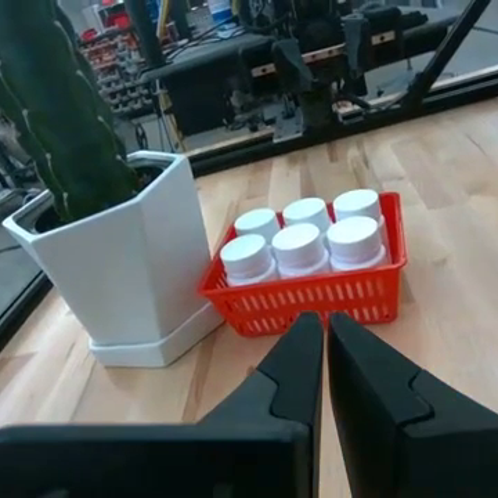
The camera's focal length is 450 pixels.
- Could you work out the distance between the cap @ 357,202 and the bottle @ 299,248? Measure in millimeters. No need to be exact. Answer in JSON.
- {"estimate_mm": 72}
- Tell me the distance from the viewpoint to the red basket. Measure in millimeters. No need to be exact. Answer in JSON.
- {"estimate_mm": 358}
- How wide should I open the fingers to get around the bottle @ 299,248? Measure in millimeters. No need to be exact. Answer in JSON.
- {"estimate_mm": 38}
